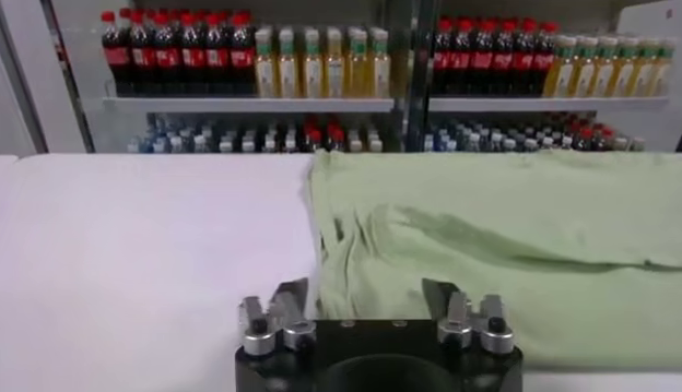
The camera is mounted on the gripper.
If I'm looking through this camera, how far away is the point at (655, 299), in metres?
About 0.251 m.
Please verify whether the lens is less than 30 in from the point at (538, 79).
No.
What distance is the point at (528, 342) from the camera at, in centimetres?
It's roughly 21.6 cm from the lens.
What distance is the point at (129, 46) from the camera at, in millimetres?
1050 mm from the camera.
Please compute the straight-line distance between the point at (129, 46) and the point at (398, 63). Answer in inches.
Roughly 31.3 in in a straight line.
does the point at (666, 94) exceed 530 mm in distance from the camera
Yes.
